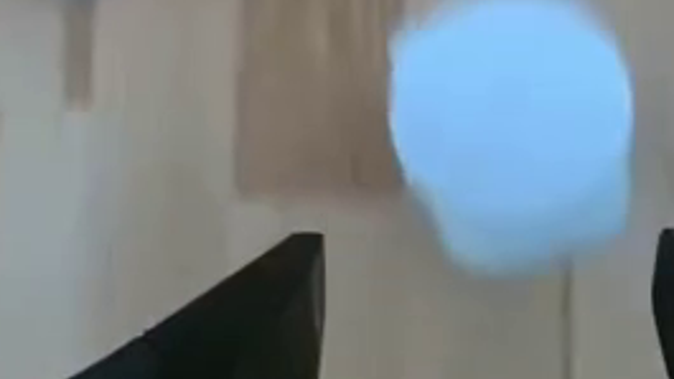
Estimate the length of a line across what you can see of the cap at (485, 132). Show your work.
Actual span: about 3.8 cm
Endpoints: (392, 132), (632, 132)
Apparent span = 632 - 392 = 240 px
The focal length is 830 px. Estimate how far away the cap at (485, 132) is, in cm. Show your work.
Depth = focal length * actual span / apparent span = 830 * 3.8 / 240 = 13.1 cm
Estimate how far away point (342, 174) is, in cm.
22.1
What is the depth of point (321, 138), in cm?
22.4
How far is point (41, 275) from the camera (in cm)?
23.0
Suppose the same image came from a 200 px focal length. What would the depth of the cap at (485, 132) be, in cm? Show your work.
Depth = focal length * actual span / apparent span = 200 * 3.8 / 240 = 3.2 cm
